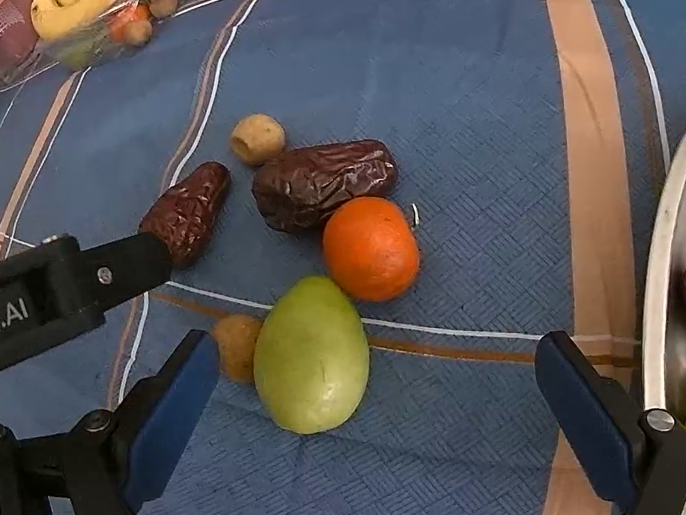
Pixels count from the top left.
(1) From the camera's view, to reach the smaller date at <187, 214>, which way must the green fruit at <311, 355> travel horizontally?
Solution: left
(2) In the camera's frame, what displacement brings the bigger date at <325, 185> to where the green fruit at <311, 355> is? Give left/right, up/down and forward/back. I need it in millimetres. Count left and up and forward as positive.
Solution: [+1, -52, -28]
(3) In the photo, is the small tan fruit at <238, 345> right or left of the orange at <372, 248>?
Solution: left
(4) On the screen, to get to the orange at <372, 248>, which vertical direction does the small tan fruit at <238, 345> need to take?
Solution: up
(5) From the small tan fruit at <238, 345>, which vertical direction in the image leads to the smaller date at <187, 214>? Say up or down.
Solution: up
